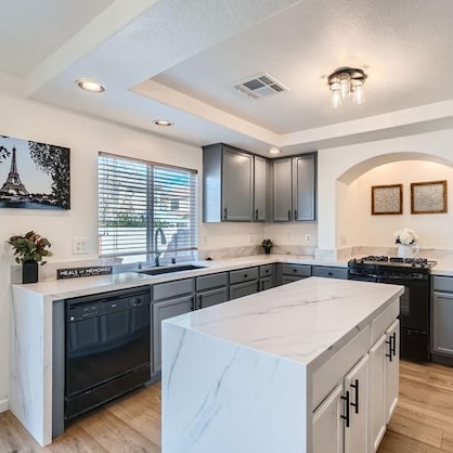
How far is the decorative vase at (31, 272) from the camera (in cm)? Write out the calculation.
Edge pixels: (29, 261), (29, 283)
True span: about 16.8 cm
Apparent span = 283 - 261 = 22 px
Focal length: about 320 px
Depth = focal length * true span / apparent span = 320 * 16.8 / 22 = 244.4 cm
